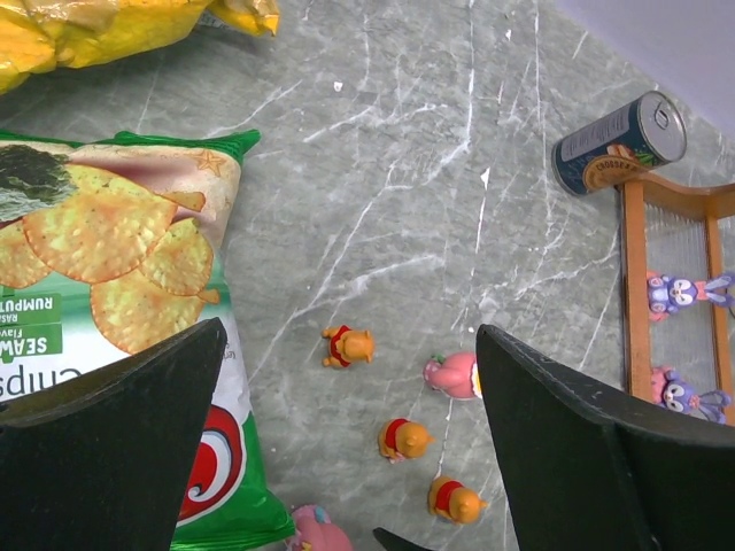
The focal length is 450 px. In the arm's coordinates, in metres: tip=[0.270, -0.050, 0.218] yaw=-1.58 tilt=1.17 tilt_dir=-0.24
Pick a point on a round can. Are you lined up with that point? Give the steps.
Round can: at (639, 138)
Spot straight below the gripper: (246, 355)
Gap right in the image ≈ 0.344 m
Gap up in the image ≈ 0.214 m
Image right, in the arm's axes = (cos(yaw), sin(yaw)) = (cos(-1.58), sin(-1.58)) = (-0.009, -1.000)
Image up, in the arm's axes = (-sin(yaw), cos(yaw)) = (1.000, -0.009)
Move = gap right × image right + gap up × image up = 0.344 × (-0.009, -1.000) + 0.214 × (1.000, -0.009) = (0.211, -0.346) m
Target = tip + move = (0.270, -0.050) + (0.211, -0.346) = (0.481, -0.396) m
Length of the move = √(0.211² + (-0.346)²) = 0.405 m
Lined up (within 0.02 m)? 0.405 ≥ 0.02, so no
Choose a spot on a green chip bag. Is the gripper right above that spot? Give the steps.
Green chip bag: at (113, 224)
Spot straight below the gripper: (246, 355)
Gap right in the image ≈ -0.081 m
Gap up in the image ≈ 0.062 m
Image right, in the arm's axes = (cos(yaw), sin(yaw)) = (cos(-1.58), sin(-1.58)) = (-0.009, -1.000)
Image up, in the arm's axes = (-sin(yaw), cos(yaw)) = (1.000, -0.009)
Move = gap right × image right + gap up × image up = -0.081 × (-0.009, -1.000) + 0.062 × (1.000, -0.009) = (0.063, 0.080) m
Target = tip + move = (0.270, -0.050) + (0.063, 0.080) = (0.333, 0.030) m
Length of the move = √(0.063² + 0.080²) = 0.102 m
Lined up (within 0.02 m)? 0.102 ≥ 0.02, so no
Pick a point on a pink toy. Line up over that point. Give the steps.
Pink toy: at (453, 375)
Spot straight below the gripper: (246, 355)
Gap right in the image ≈ 0.163 m
Gap up in the image ≈ -0.009 m
Image right, in the arm's axes = (cos(yaw), sin(yaw)) = (cos(-1.58), sin(-1.58)) = (-0.009, -1.000)
Image up, in the arm's axes = (-sin(yaw), cos(yaw)) = (1.000, -0.009)
Move = gap right × image right + gap up × image up = 0.163 × (-0.009, -1.000) + (-0.009) × (1.000, -0.009) = (-0.010, -0.163) m
Target = tip + move = (0.270, -0.050) + (-0.010, -0.163) = (0.260, -0.213) m
Length of the move = √((-0.010)² + (-0.163)²) = 0.163 m
Already lined up (within 0.02 m)? 0.163 ≥ 0.02, so no
